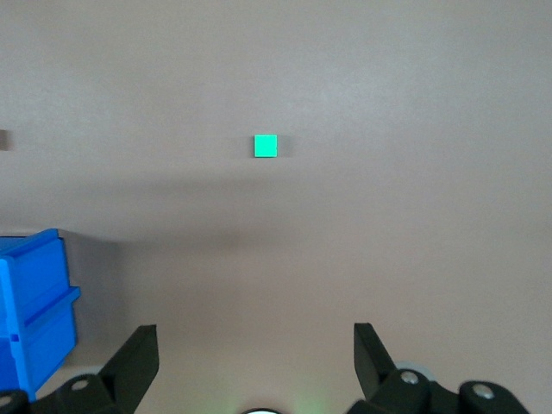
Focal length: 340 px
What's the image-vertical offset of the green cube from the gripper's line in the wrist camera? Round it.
I'd say 5 inches up.
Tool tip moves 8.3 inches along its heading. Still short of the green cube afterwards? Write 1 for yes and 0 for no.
1
